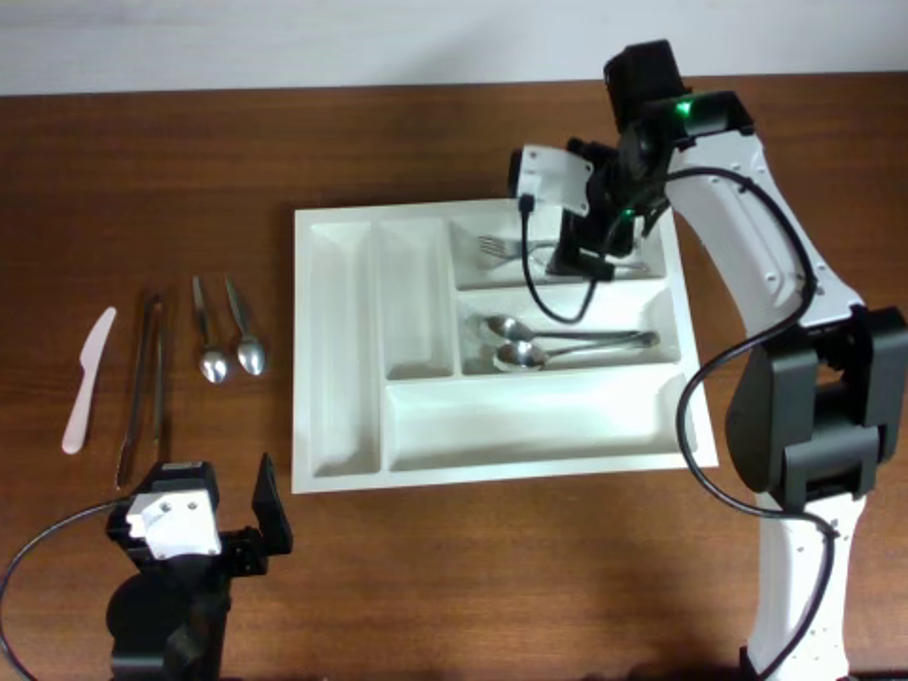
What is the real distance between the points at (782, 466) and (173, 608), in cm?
41.6
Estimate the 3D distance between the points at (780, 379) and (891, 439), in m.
0.104
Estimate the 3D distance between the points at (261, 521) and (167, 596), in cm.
13.9
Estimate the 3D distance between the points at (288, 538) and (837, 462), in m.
0.442
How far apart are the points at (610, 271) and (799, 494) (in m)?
0.331
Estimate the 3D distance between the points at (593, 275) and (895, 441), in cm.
33.3
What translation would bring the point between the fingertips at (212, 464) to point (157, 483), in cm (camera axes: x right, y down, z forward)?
-4.7, 1.6, -0.8
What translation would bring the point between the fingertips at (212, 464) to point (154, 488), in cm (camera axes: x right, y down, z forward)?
-5.0, 2.1, -0.8
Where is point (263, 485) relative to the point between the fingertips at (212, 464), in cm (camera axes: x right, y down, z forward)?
5.7, 1.1, -4.8
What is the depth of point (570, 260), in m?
0.816
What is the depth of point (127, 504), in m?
0.731
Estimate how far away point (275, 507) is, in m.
0.715
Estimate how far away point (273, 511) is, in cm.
71.8
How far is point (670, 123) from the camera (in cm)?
64.4
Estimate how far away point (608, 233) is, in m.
0.815
